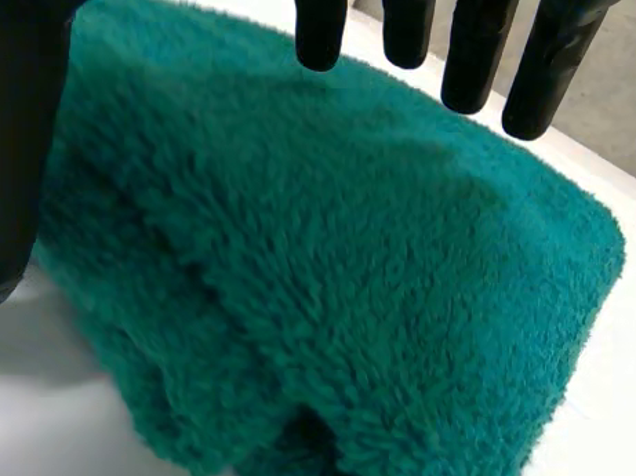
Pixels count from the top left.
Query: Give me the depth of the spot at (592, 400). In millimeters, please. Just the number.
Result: 182
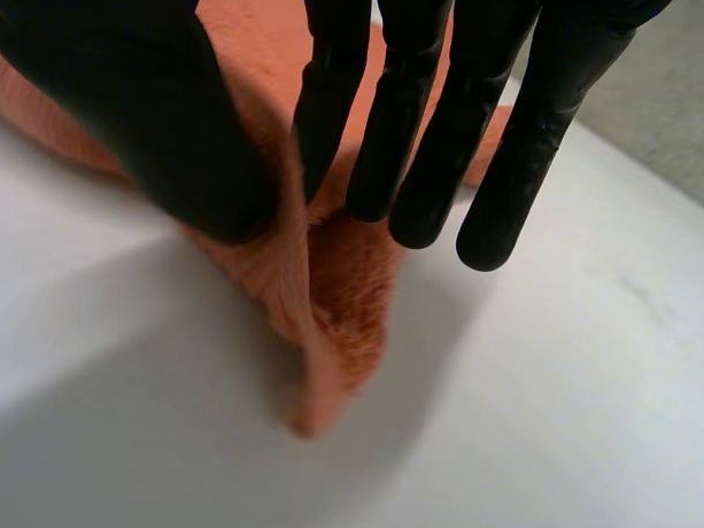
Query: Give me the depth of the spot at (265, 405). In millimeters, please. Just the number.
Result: 112
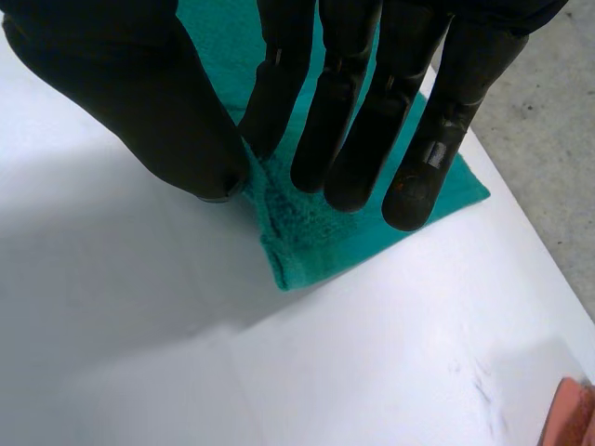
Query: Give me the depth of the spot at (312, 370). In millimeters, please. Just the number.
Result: 158
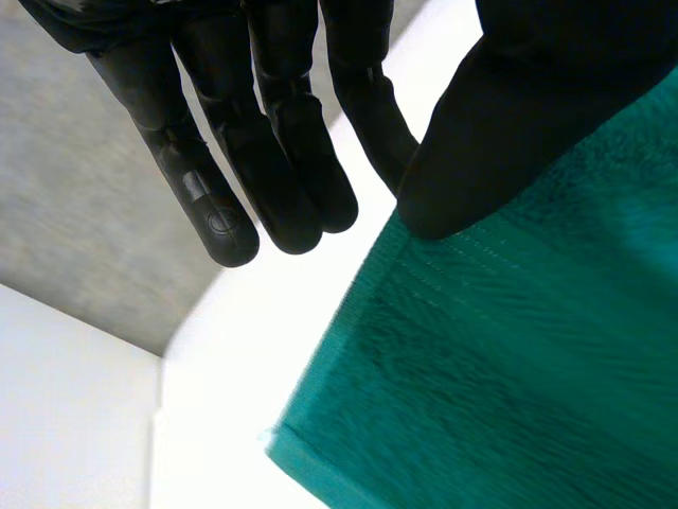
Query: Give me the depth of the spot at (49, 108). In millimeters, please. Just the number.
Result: 542
